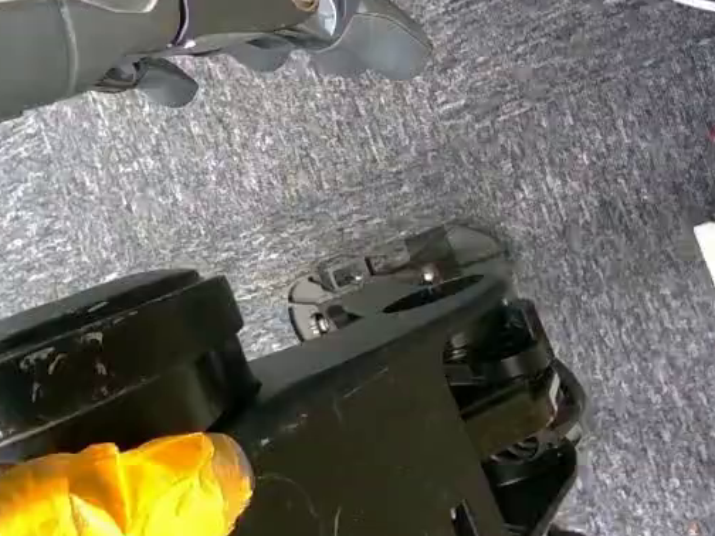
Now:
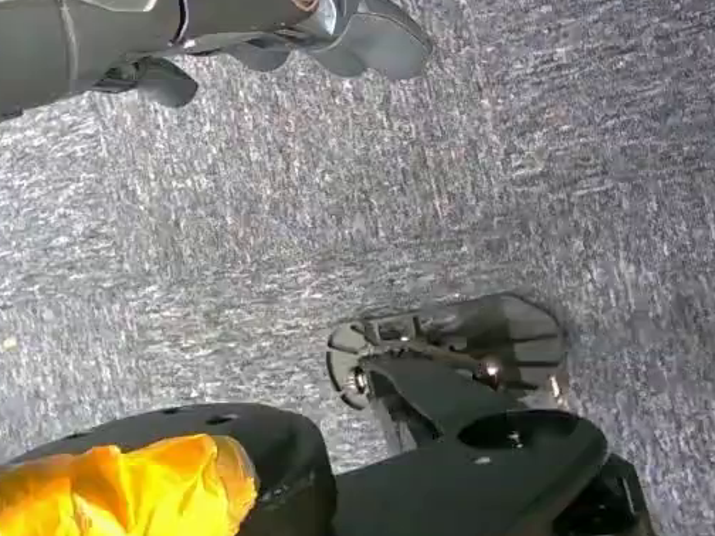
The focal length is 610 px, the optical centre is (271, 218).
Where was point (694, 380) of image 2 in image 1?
[627, 276]
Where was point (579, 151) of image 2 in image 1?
[496, 79]
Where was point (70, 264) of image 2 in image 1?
[28, 265]
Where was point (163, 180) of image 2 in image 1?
[111, 167]
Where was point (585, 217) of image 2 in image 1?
[510, 140]
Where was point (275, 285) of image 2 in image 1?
[232, 252]
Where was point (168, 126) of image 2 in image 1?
[108, 114]
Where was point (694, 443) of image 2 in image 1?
[634, 335]
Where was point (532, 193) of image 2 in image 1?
[460, 125]
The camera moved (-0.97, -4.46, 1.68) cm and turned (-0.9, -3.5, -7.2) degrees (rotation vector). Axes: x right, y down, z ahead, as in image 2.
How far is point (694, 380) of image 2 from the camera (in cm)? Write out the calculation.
Same point in image 1: (627, 276)
Lens distortion: small
Without the rotation = (627, 276) rotated by (0.9, 3.5, 7.2) degrees = (668, 317)
Parallax in y = 317 − 380 = -63 px
Pixels from centre = 317 − 218 = 99 px
Depth = (focal length × move down − pixels from centre × move ahead) ÷ parallax = (610 × (-4.46) − 99 × 1.68) ÷ (-63) = (-2720.6 − 166.32) ÷ (-63) = -2886.92 ÷ (-63) = 45.8 cm
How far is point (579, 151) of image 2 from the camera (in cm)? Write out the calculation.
Same point in image 1: (496, 79)
Lens distortion: small
Without the rotation = (496, 79) rotated by (0.9, 3.5, 7.2) degrees = (557, 98)
Parallax in y = 98 − 151 = -53 px
Pixels from centre = 98 − 218 = -120 px
Depth = (focal length × move down − pixels from centre × move ahead) ÷ parallax = (610 × (-4.46) − (-120) × 1.68) ÷ (-53) = (-2720.6 − (-201.6)) ÷ (-53) = -2519 ÷ (-53) = 47.5 cm
